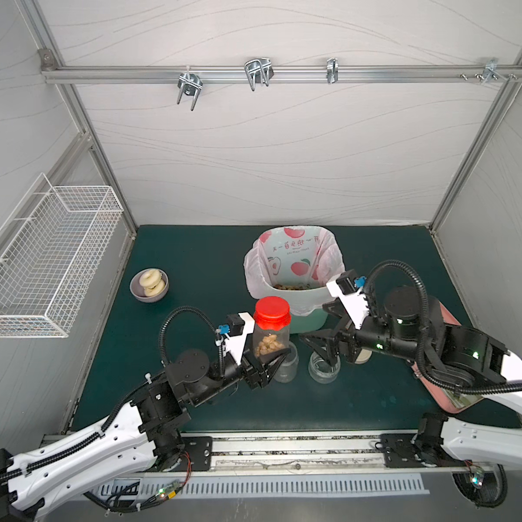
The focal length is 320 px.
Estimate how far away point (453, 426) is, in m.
0.64
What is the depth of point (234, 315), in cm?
58.6
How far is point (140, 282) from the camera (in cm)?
99.1
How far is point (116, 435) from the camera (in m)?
0.50
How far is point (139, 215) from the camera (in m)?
1.22
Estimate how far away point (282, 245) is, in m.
0.90
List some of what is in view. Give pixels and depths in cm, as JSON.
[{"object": "grey bowl with buns", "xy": [149, 285], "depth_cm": 98.5}, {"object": "white vent strip", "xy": [366, 485], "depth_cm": 71.4}]
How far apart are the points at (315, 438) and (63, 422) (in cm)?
66.0
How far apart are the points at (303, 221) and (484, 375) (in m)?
0.92
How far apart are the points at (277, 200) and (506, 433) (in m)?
0.91
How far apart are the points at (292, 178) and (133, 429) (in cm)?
87.3
